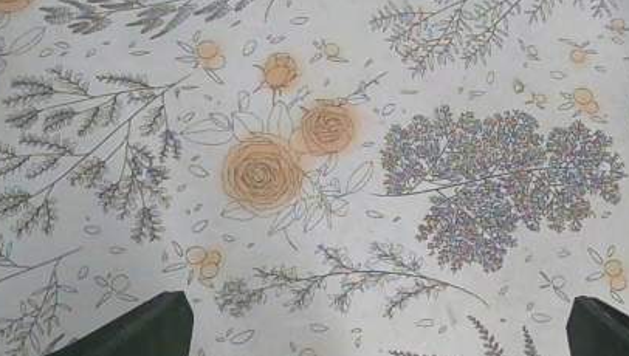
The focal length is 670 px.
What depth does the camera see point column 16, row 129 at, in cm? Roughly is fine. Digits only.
34
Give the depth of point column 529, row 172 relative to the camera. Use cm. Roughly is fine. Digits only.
34
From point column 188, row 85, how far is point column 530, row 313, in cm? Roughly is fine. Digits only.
21
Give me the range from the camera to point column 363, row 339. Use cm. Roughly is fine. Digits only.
32
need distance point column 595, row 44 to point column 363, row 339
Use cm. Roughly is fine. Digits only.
21
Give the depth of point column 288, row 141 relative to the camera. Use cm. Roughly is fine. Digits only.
34
